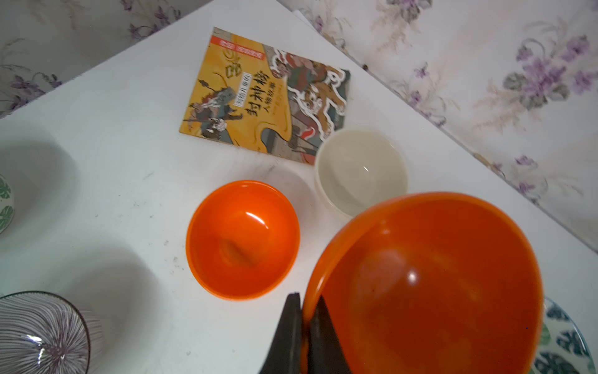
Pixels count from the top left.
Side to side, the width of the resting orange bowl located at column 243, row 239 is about 10.3 cm.
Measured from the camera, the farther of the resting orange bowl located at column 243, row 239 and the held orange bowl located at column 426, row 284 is the resting orange bowl.
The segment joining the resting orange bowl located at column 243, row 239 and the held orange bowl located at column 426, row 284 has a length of 18.1 cm.
